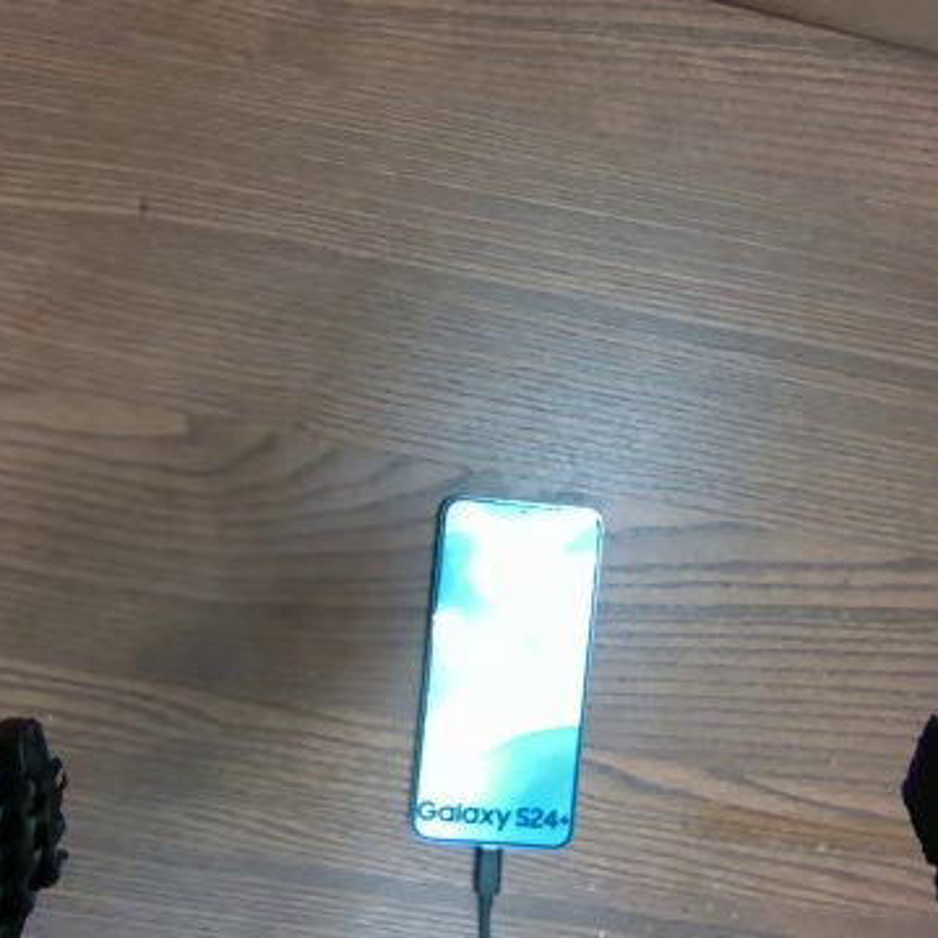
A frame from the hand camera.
How far is the phone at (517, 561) beyond where the jaws currently end, along the gripper axis? Give it in centimeters.
26.3 cm
Relative to the gripper, how far over to the left or right is the phone? Give it in centimeters.
right: 2.0 cm
